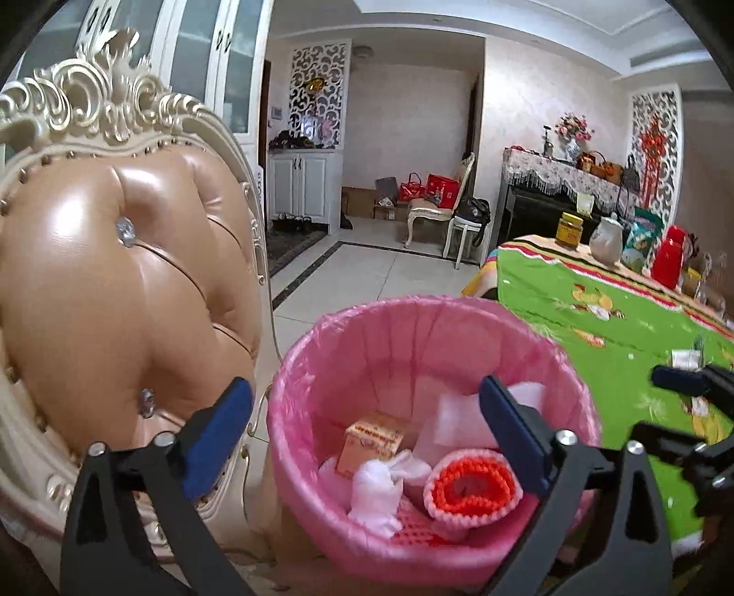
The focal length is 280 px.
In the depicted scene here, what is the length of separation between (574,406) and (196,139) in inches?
21.05

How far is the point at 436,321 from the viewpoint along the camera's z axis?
0.280 meters

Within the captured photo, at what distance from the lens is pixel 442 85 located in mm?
2863

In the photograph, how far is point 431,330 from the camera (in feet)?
0.937

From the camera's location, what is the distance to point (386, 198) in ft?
12.693

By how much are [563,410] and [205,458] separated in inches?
9.65

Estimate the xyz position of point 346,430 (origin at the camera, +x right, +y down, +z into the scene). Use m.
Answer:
(-0.021, 0.130, 0.265)

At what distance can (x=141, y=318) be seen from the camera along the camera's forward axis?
150mm

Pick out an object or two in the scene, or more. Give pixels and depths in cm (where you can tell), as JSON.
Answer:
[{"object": "round bin", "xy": [431, 330], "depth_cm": 28.5}, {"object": "small orange box", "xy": [371, 443], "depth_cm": 24.2}, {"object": "chair", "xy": [114, 284]}]

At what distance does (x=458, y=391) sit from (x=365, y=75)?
430.8cm

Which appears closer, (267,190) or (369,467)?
(369,467)

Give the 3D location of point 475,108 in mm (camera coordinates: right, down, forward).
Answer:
(1341, -2368, 2677)

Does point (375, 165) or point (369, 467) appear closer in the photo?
point (369, 467)

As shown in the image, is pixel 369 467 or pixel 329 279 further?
pixel 329 279

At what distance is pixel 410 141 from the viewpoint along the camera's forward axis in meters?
3.403

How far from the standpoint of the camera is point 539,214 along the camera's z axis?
2.016 meters

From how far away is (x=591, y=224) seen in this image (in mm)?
1909

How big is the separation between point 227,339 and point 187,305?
0.286 ft
